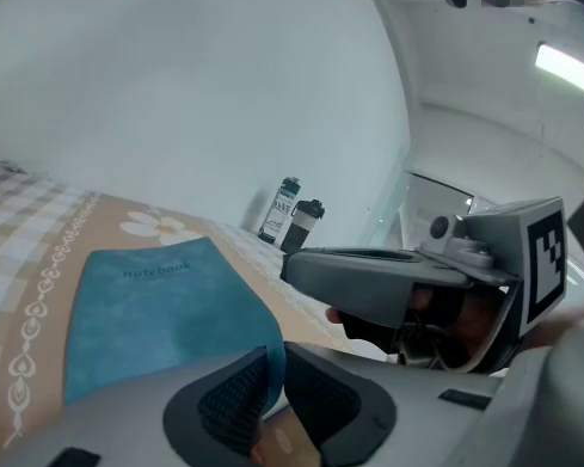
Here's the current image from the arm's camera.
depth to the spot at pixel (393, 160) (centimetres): 166.0
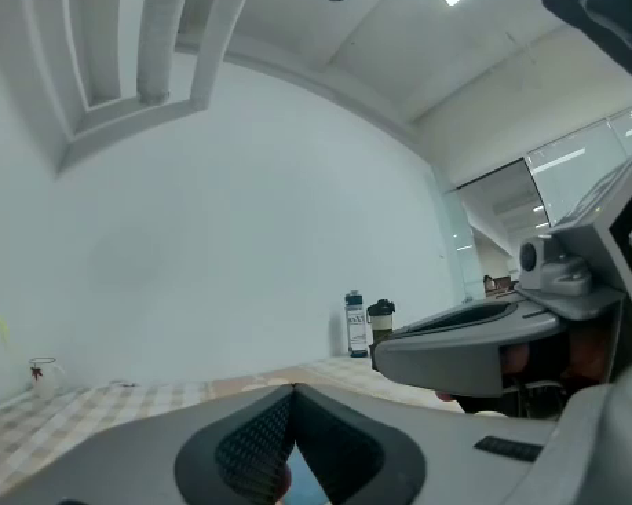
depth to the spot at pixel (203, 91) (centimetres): 70.0
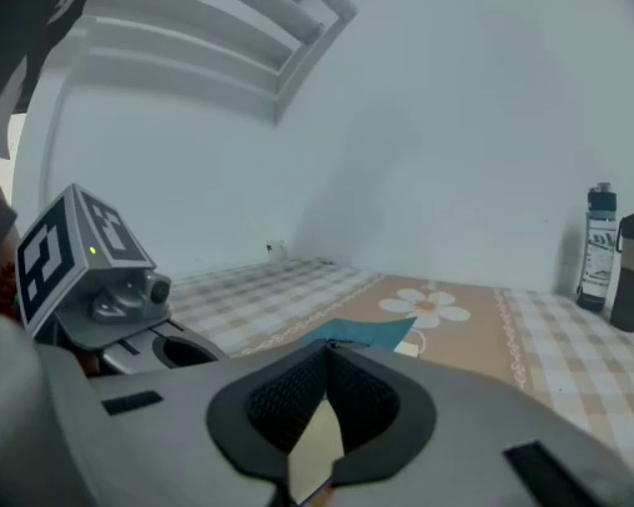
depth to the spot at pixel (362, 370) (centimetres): 6.9
